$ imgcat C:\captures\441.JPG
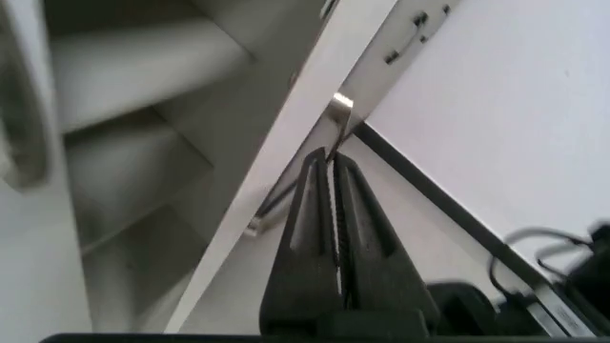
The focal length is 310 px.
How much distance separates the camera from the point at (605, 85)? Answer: In this image, the depth of the point at (605, 85) is roughly 75.4 centimeters.
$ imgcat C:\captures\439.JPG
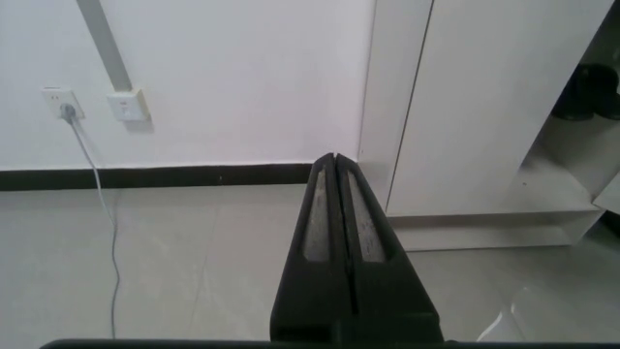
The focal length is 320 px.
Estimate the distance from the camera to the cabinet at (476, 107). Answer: The cabinet at (476, 107) lies at roughly 44.2 centimeters from the camera.
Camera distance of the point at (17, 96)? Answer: The point at (17, 96) sits 63.0 centimeters from the camera.
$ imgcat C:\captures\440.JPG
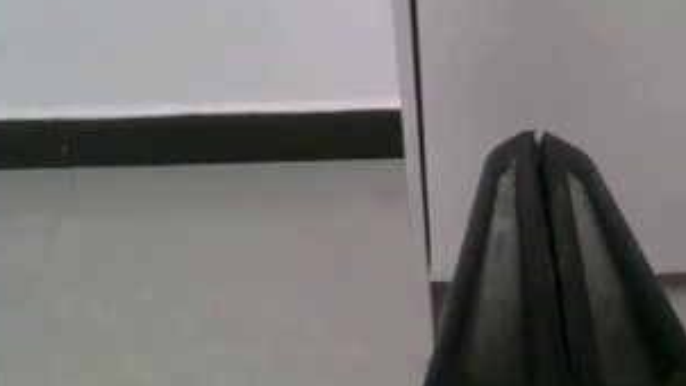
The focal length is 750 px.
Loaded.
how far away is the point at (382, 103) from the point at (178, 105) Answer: The vector from the point at (178, 105) to the point at (382, 103) has a length of 18.3 centimeters.
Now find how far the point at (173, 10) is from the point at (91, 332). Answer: A string stretched from the point at (91, 332) to the point at (173, 10) would measure 27.2 centimeters.
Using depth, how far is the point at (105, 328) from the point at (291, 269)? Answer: As the crow flies, the point at (105, 328) to the point at (291, 269) is 15.6 centimeters.
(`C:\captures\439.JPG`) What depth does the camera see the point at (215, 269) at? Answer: The distance from the camera to the point at (215, 269) comes out to 63.8 centimeters.
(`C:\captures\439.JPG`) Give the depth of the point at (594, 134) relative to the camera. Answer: As far as I can tell, the point at (594, 134) is 59.9 centimeters from the camera.
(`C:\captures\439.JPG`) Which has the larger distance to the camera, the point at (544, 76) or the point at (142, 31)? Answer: Ranking the point at (544, 76) and the point at (142, 31) by depth, the farther comes out as the point at (142, 31).
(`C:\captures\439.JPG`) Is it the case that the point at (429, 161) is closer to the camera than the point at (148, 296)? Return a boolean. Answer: true
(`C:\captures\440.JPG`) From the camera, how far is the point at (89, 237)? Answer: Relative to the camera, the point at (89, 237) sits at a depth of 70.9 centimeters.
